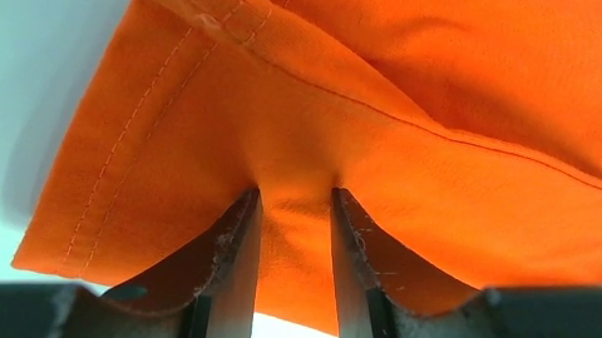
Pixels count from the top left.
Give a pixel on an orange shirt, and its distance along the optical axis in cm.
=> (434,26), 13.2 cm
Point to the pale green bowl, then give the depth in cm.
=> Pale green bowl not visible.
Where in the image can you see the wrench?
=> Not visible.
